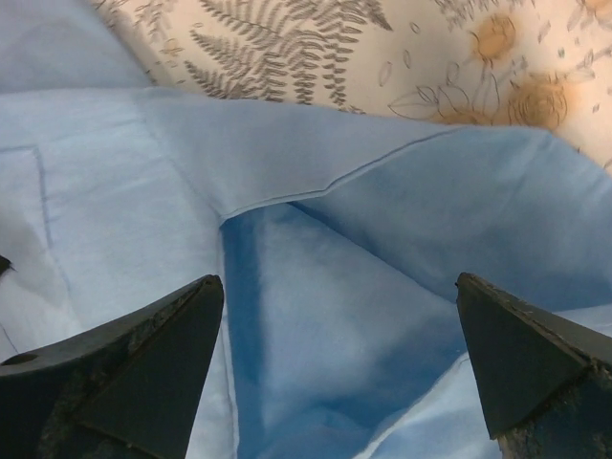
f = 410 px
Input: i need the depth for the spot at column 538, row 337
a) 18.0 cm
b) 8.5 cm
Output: b) 8.5 cm
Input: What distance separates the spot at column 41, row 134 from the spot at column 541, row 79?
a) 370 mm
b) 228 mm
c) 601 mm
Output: b) 228 mm
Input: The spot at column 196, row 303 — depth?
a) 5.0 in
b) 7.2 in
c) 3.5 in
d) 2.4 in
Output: a) 5.0 in
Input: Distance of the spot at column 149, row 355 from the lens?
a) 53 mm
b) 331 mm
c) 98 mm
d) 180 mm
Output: c) 98 mm
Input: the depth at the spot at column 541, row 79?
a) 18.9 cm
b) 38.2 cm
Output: a) 18.9 cm
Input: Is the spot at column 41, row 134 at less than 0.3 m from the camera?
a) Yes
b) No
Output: a) Yes
